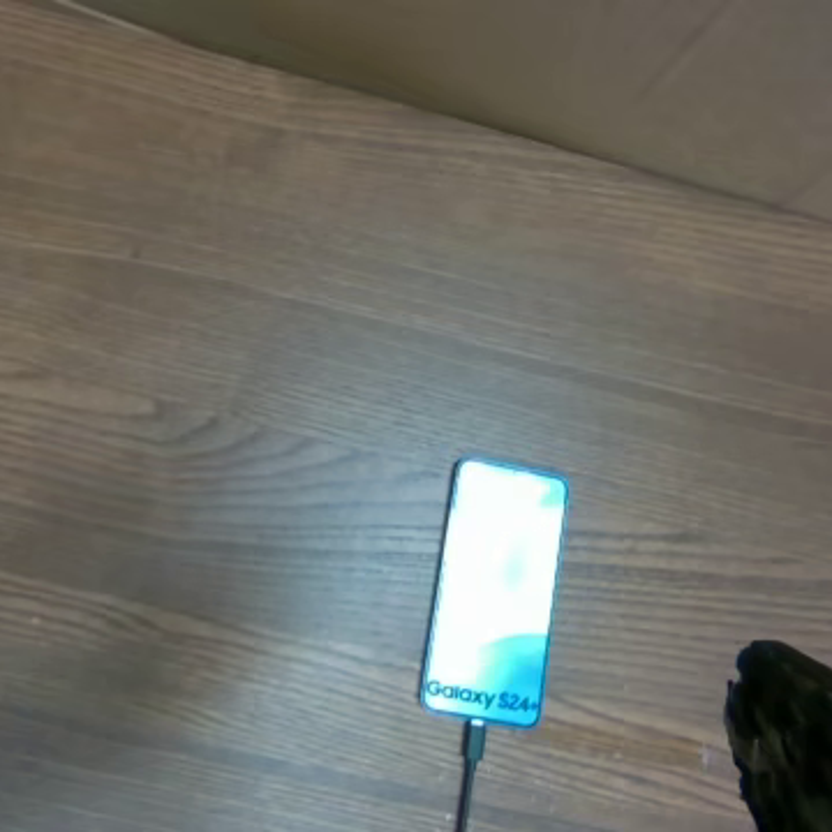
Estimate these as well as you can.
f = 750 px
**Question:** Is the phone near (509, 498) left or right of the gripper, and by how much, in m? Format: JSON Count right as positive.
**Answer:** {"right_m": 0.116}

**Question:** Where along the depth axis is the phone near (509, 498), counting from the camera, in m? Format: JSON
**Answer:** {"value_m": 0.486}

